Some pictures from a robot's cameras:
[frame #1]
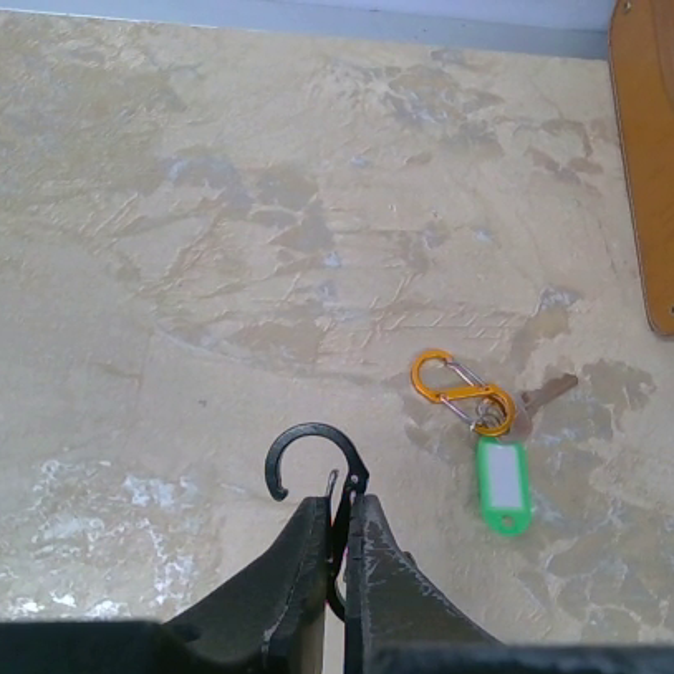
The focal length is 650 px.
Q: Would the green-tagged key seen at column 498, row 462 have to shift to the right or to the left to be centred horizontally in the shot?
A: Left
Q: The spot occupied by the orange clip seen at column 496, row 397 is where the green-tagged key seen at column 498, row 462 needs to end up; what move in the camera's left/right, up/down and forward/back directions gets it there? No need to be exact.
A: Left 0 cm, up 3 cm, forward 1 cm
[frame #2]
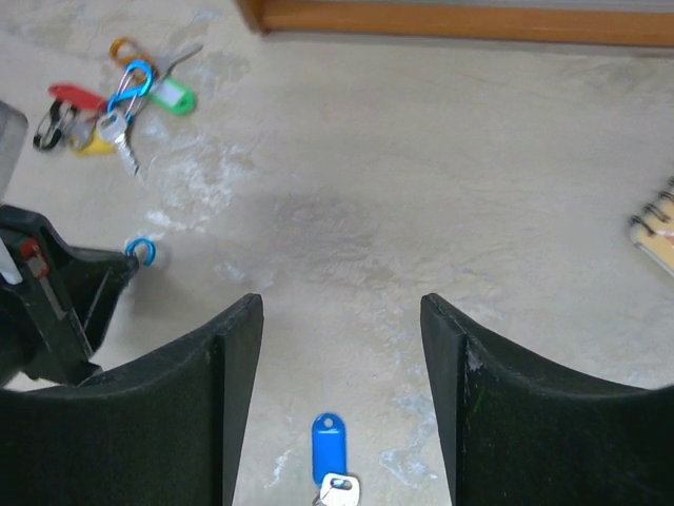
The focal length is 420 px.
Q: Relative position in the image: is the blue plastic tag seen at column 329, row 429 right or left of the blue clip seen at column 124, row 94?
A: Right
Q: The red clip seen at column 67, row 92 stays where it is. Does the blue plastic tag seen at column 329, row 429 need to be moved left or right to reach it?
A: Left
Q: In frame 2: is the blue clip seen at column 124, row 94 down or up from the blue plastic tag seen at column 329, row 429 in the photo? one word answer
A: Up
